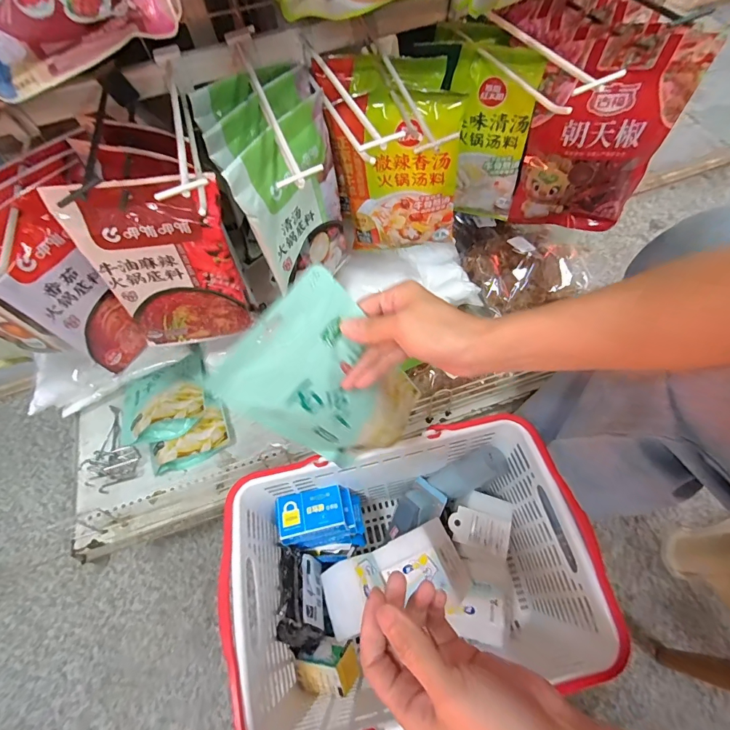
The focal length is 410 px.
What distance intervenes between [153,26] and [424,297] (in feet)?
0.834

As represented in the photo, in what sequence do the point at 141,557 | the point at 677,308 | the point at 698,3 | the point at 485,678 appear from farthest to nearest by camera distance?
the point at 698,3 → the point at 141,557 → the point at 677,308 → the point at 485,678

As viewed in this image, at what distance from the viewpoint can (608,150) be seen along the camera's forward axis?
1.633 feet

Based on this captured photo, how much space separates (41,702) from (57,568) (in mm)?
197

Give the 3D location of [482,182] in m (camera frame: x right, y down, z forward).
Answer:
(0.169, -0.264, 0.586)

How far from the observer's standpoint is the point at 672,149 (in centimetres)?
111.8

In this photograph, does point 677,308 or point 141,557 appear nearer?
point 677,308

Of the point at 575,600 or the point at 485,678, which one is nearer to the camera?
the point at 485,678

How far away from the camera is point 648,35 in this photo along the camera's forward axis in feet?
1.347

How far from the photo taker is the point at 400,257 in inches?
27.19

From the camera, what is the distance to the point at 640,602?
2.105 feet

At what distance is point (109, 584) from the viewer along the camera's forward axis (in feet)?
2.372

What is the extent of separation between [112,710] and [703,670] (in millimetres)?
846

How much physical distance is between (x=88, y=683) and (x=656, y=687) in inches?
34.31

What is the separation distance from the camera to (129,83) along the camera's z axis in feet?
1.489

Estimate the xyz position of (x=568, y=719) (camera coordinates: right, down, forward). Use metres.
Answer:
(0.120, 0.210, 0.240)

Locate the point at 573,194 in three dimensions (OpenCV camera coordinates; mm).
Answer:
(282, -231, 549)

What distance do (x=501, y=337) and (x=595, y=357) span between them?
0.237 feet

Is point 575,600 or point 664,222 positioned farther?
point 664,222

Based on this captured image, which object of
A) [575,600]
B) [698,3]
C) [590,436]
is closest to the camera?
[590,436]

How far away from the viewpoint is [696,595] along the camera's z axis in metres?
0.636

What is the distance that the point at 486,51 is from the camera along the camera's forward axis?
0.458m

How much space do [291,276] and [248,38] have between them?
0.874 feet
